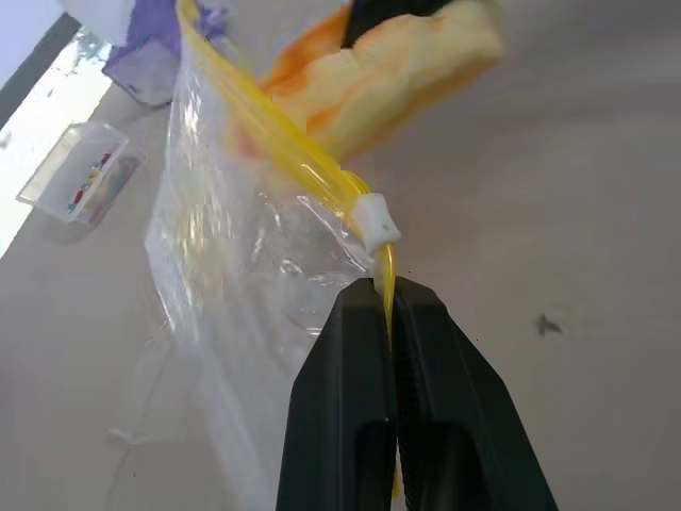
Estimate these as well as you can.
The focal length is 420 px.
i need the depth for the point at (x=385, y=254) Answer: Approximately 0.085m
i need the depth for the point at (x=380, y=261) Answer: Approximately 0.085m
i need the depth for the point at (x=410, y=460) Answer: Approximately 0.068m
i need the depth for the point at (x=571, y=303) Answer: Approximately 0.149m
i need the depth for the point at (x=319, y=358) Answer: Approximately 0.071m
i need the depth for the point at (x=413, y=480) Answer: Approximately 0.067m
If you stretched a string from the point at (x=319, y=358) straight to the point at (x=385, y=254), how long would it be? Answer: Approximately 0.026m
